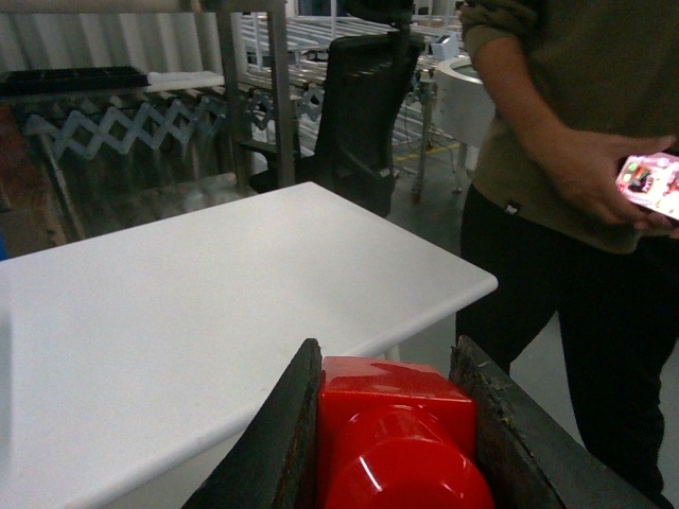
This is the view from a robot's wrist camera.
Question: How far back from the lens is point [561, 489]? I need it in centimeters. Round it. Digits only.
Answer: 6

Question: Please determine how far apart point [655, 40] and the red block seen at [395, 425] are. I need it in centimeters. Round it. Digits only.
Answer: 59

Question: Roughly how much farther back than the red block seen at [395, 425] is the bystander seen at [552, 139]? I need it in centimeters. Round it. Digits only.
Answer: 45

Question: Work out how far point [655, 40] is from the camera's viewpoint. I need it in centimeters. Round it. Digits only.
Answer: 47

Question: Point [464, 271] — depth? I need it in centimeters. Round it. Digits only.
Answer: 62

